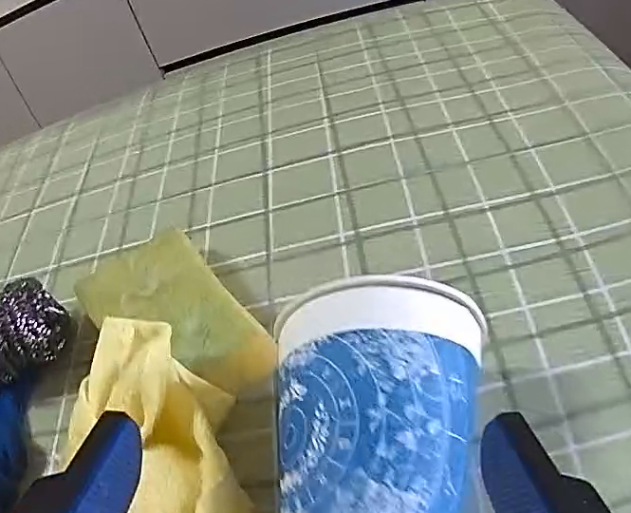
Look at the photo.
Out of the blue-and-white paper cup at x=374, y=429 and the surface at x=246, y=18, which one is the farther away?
The surface at x=246, y=18, by depth.
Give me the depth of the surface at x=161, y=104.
It's about 43.2 centimetres away.
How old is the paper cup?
Can't tell from the photo.
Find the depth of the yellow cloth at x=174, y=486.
The camera is 16.8 centimetres from the yellow cloth at x=174, y=486.
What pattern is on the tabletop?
The tabletop has a grid of crossing light and dark lines.
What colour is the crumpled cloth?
The crumpled cloth is yellow.
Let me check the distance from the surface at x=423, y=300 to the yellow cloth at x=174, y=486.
It's about 9.6 centimetres.
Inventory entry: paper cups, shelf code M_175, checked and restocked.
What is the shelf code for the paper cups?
The shelf code for the paper cups is M_175.
